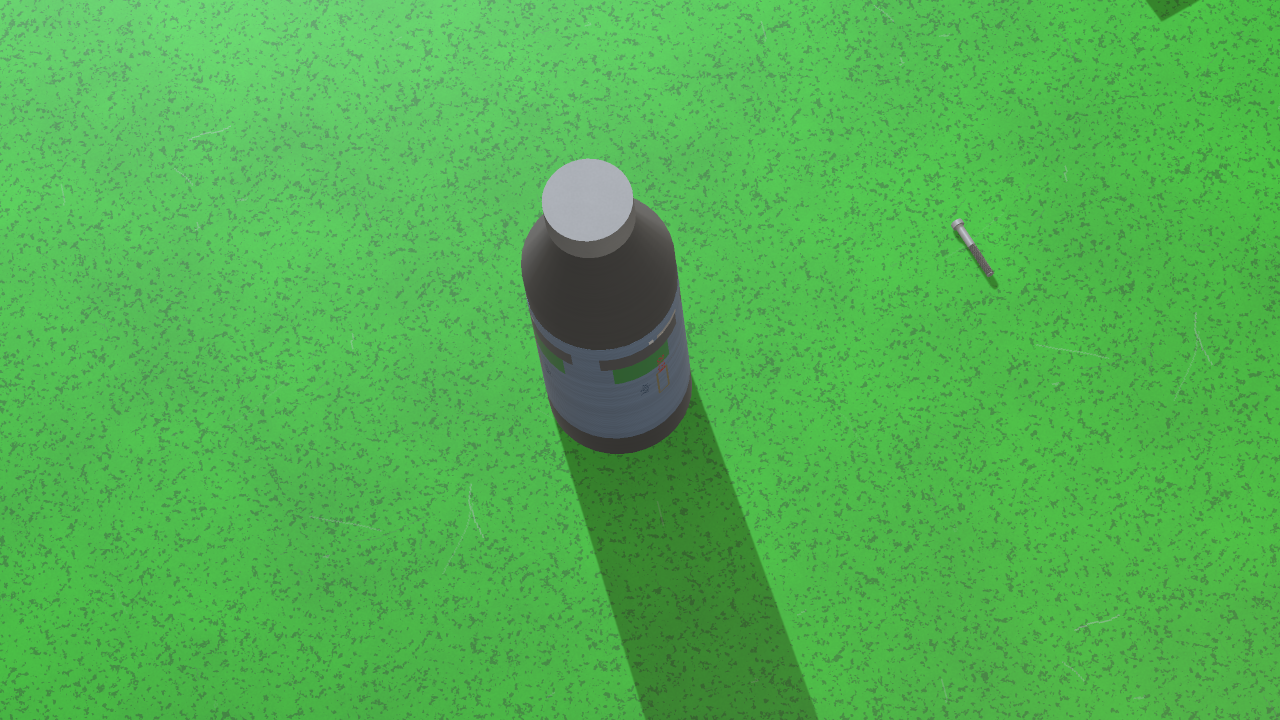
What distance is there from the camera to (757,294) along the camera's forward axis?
59.89 inches

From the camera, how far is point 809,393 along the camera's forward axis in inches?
59.22

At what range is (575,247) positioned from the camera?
53.83 inches

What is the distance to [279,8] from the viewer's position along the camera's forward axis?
1.58 meters

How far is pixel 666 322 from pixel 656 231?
0.04 meters

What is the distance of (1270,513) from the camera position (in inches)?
58.06

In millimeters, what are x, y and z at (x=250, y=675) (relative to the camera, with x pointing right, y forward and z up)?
(-137, 1475, -111)

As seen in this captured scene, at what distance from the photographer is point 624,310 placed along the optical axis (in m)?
1.40

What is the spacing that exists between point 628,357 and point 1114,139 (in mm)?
226

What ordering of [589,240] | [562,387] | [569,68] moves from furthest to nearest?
[569,68]
[562,387]
[589,240]

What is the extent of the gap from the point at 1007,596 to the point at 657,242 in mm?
187

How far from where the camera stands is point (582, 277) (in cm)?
138.4

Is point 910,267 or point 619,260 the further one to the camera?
point 910,267

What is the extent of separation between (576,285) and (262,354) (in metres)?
0.18

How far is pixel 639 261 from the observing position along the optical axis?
1389 millimetres

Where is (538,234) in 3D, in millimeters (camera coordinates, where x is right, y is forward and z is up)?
(-34, 1397, 42)

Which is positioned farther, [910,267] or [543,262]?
[910,267]
